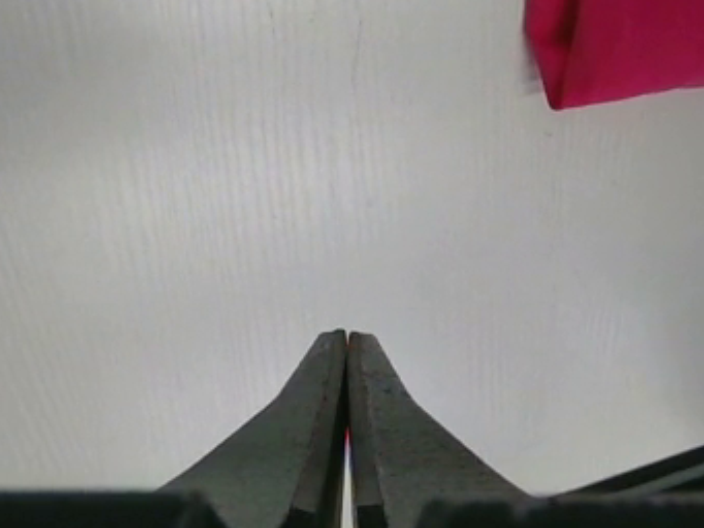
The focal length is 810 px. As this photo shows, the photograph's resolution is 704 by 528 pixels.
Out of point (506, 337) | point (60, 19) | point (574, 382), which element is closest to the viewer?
point (60, 19)

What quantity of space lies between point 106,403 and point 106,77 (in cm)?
13.6

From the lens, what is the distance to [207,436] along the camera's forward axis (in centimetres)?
36.1

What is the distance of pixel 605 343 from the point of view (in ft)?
1.39

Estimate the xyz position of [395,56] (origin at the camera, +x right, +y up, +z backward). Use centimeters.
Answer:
(1.7, 7.9, -30.9)

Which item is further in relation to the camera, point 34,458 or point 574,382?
point 574,382

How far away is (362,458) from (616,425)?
1.324 feet

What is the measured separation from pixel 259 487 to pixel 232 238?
24.7cm

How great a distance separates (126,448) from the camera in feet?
1.14

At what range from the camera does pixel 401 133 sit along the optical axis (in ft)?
1.07

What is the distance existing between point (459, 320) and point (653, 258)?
10.8 centimetres

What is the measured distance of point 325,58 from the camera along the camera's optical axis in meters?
0.30

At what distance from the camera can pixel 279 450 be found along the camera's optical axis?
0.09 meters

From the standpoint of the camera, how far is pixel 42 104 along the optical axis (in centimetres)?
27.3

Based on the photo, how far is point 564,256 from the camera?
1.263 ft

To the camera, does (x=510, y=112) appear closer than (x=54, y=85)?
No

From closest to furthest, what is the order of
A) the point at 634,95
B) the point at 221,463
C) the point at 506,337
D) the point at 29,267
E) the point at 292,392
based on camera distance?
the point at 221,463
the point at 292,392
the point at 29,267
the point at 634,95
the point at 506,337

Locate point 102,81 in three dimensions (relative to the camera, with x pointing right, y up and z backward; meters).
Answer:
(-0.085, 0.062, -0.276)

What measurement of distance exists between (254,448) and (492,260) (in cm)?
29.1

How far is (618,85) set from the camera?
0.31 metres

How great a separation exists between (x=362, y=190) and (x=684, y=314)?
0.21 m

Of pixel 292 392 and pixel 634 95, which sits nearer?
pixel 292 392

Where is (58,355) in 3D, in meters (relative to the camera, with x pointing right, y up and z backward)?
(-0.115, -0.036, -0.318)
